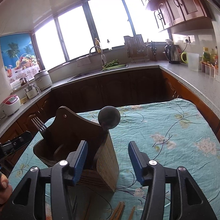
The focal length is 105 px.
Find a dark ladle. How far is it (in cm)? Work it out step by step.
Position in the image: (109, 120)
Opposite edges: (102, 108), (115, 127)
Size in the image = sqrt((115 - 102)**2 + (127 - 108)**2) = 23 px
Real size ~ 3.6 cm
Distance from the camera = focal length * real size / size in the image = 105 * 3.6 / 23 = 16.4 cm
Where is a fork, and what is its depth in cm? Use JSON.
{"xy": [40, 126], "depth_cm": 19.7}
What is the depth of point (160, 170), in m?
0.063
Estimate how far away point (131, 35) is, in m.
1.300
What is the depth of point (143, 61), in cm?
121.2
